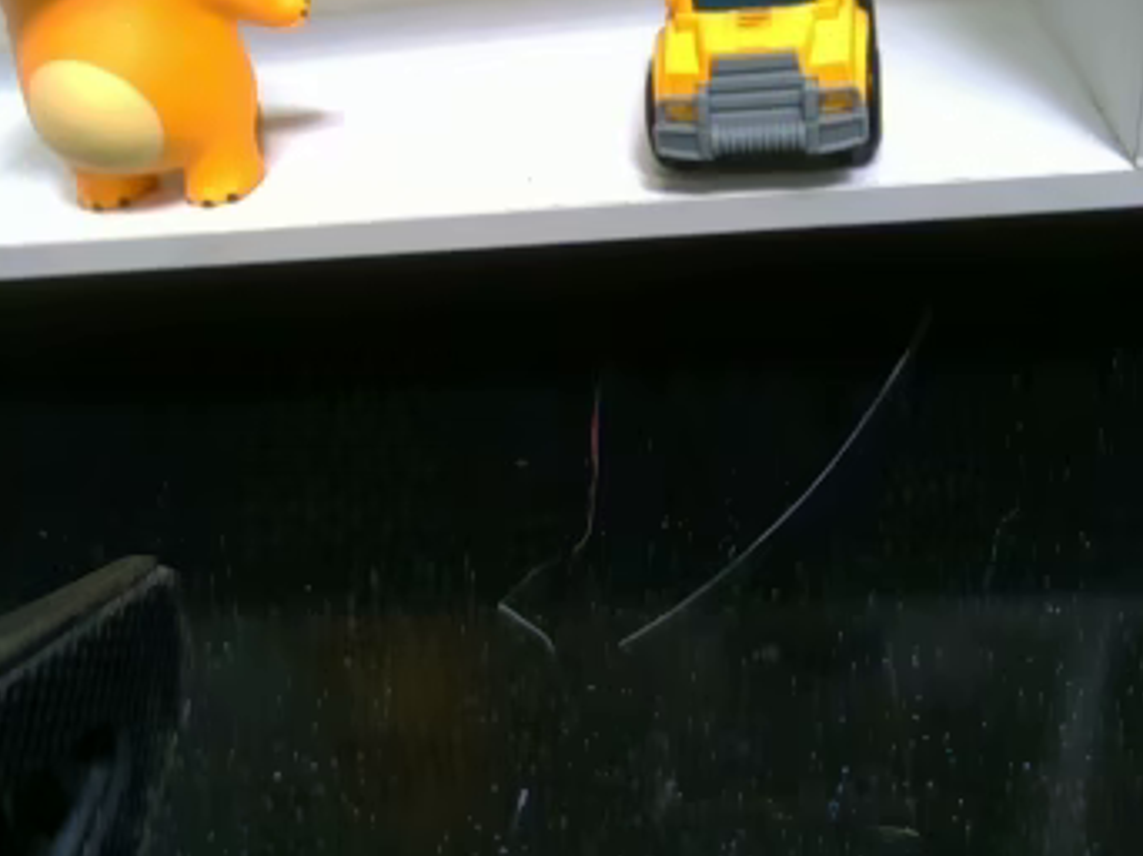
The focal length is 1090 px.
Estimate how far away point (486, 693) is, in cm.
28.6
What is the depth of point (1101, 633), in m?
0.27
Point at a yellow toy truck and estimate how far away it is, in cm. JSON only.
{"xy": [767, 61], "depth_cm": 27.4}
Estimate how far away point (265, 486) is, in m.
0.37
